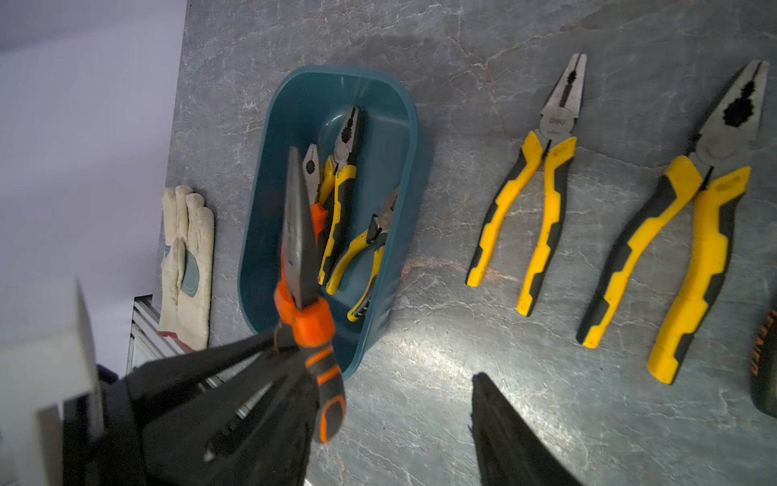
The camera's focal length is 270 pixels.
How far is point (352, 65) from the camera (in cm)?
29.3
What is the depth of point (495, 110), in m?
0.225
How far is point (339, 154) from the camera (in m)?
0.281
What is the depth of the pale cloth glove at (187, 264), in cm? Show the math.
Physical span ≈ 24.4 cm
Endpoints: (186, 344), (188, 186)
Span in the image = √((188 - 186)² + (344 - 186)²) = 158 px
Distance from the camera = focal length × physical span / span in the image = 270 × 24.4 / 158 = 41.7 cm
